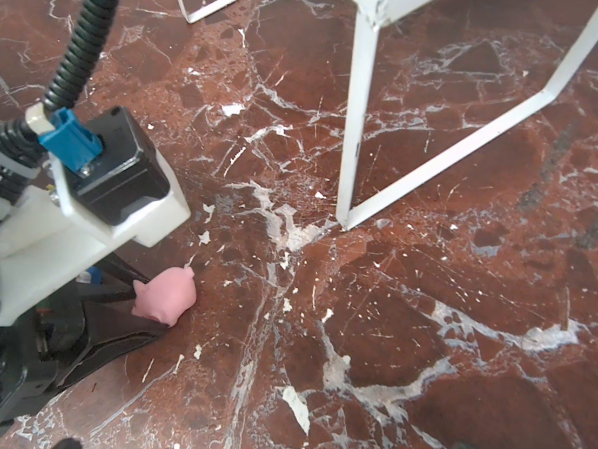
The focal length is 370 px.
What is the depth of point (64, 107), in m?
0.126
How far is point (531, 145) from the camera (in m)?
0.282
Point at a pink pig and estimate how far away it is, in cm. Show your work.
Pixel: (167, 295)
Edge pixels: (135, 300), (196, 294)
Apparent size = √((196 - 135)² + (300 - 294)²) = 61 px
Real size ≈ 4.1 cm
Distance = focal length × real size / apparent size = 370 × 4.1 / 61 = 24.9 cm
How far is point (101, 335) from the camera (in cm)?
18.6
